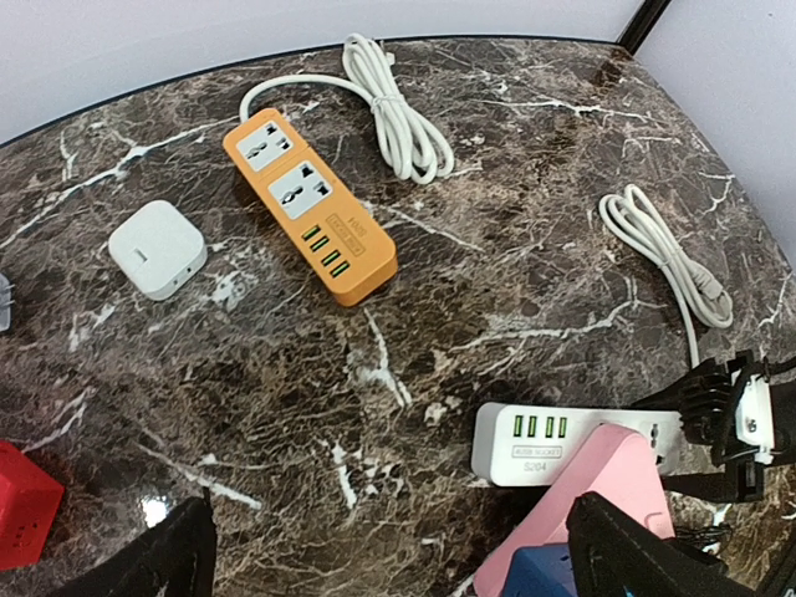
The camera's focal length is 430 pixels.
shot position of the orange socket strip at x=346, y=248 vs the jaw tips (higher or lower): higher
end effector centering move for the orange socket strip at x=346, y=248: 0.03 meters to the left and 0.01 meters up
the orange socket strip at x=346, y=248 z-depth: 0.27 meters
